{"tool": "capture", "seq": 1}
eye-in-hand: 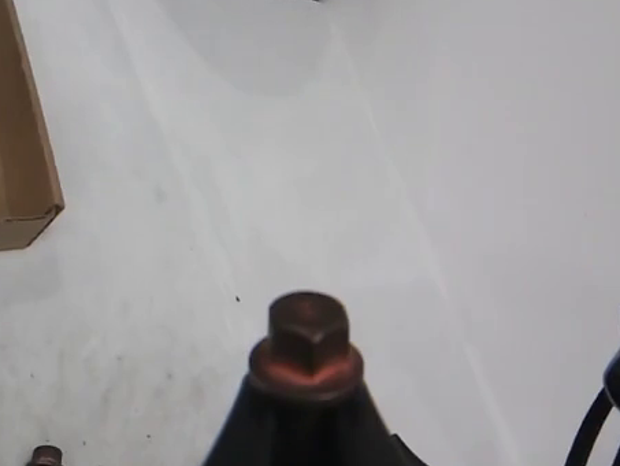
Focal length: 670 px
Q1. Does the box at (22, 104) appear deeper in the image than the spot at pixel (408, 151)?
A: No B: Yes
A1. A

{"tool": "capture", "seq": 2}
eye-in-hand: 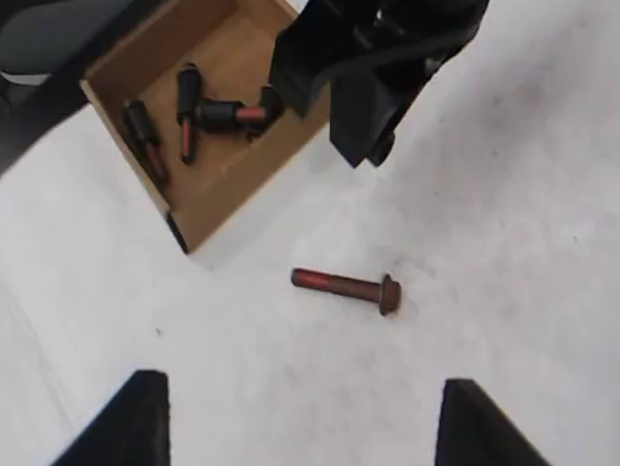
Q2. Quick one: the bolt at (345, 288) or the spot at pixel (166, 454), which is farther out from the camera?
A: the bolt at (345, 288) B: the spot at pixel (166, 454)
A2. A

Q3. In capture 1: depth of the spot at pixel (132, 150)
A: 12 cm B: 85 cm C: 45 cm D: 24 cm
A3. C

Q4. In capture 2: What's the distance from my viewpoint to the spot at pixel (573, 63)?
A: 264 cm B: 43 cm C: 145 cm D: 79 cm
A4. B

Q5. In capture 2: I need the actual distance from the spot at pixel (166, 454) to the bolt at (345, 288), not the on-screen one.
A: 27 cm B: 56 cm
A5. A

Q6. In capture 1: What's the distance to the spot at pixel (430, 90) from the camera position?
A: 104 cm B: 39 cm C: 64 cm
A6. C

